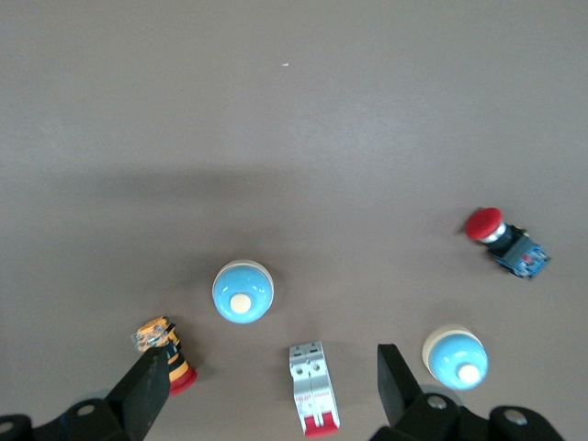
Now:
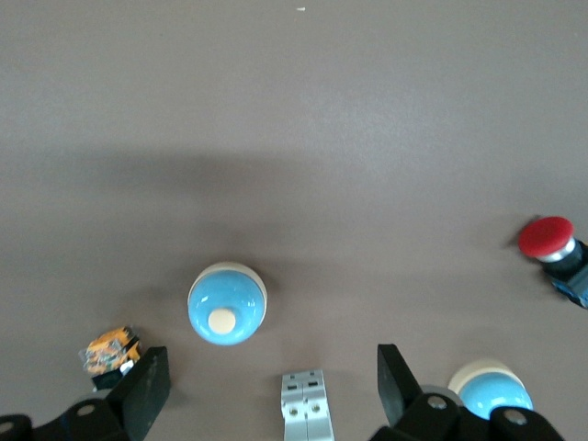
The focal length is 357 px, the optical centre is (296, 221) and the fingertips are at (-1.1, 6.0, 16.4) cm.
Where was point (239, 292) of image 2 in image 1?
[252, 281]
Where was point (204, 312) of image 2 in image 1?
[226, 299]
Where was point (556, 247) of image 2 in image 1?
[490, 231]
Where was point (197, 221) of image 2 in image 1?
[215, 229]
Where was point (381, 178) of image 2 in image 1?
[356, 186]
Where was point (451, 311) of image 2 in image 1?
[419, 288]
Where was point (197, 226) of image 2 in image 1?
[215, 232]
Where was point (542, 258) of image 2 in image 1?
[483, 240]
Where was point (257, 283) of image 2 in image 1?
[265, 274]
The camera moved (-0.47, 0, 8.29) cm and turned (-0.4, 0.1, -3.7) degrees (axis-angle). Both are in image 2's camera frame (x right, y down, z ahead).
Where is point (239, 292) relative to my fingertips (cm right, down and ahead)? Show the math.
Match in image 1: (252, 281)
Lens distortion: small
With the camera's turn undone = (252, 281) rotated by (0.4, -0.1, 3.7) degrees = (248, 275)
Shift in y = 275 - 292 = -17 px
Pixels from centre = 275 - 221 = 54 px
Depth = (focal length · move down - pixels from centre · move ahead) / shift = (357 · 0 - 54 · 8.29) / (-17) = (0 - 447.66) / (-17) = -447.66 / (-17) = 26.3 cm
Right of the camera = (x - centre x) · depth / focal length = (239 - 296) · 26.3 / 357 = -4.2 cm
Down from the camera = (y - centre y) · depth / focal length = (292 - 221) · 26.3 / 357 = 5.2 cm
From the fingertips = (right, down, depth) - fingertips = (-4.2, 5.2, 26.3) - (-1.1, 6.0, 16.4) = (-3.1, -0.8, 9.9) cm
Between the fingers? no
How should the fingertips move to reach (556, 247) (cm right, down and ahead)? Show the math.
Match in image 1: (490, 231)
Lens distortion: small
With the camera's turn undone = (490, 231) rotated by (0.4, -0.1, 3.7) degrees = (488, 241)
Shift in x = 488 - 556 = -68 px
Pixels from centre = 488 - 296 = 192 px
Depth = (focal length · move right - pixels from centre · move ahead) / shift = (357 · (-0.47) - 192 · 8.29) / (-68) = (-167.79 - 1591.68) / (-68) = -1759.47 / (-68) = 25.9 cm
Right of the camera ≈ 19.1 cm
Down from the camera ≈ 1.9 cm
From the fingertips = (right, down, depth) - fingertips = (19.1, 1.9, 25.9) - (-1.1, 6.0, 16.4) = (20.2, -4.1, 9.5) cm
Between the fingers? no
